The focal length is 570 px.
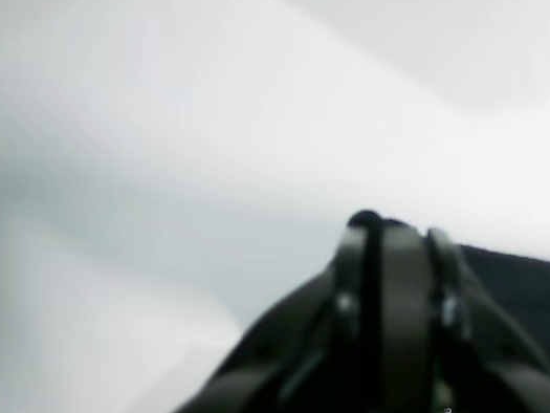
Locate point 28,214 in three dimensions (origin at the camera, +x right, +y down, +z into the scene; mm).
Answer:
(-87, 4, 230)

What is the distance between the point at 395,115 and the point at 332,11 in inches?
2.21

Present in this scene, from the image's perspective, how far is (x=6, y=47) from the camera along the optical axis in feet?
0.846

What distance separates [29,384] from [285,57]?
15.7 centimetres

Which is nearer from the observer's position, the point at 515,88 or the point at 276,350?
the point at 276,350

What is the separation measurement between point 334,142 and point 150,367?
0.110 meters

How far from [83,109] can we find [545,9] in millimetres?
204

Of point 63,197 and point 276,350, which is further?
point 63,197

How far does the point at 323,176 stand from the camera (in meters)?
0.230

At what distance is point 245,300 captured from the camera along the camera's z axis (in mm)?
212

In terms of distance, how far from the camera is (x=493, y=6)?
256mm

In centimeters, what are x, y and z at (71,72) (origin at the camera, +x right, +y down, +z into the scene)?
(-7.8, -5.2, 25.2)

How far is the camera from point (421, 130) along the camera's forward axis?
0.774ft

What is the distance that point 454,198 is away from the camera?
223mm

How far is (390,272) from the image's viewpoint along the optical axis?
10.0cm

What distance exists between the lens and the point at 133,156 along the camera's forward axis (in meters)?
0.236

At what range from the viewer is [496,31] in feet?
0.826

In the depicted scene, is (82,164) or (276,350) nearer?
(276,350)

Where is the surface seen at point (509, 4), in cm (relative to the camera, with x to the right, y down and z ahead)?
(10.8, -9.3, 25.6)

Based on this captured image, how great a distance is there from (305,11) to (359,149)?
0.069m

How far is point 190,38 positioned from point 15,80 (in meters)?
0.069
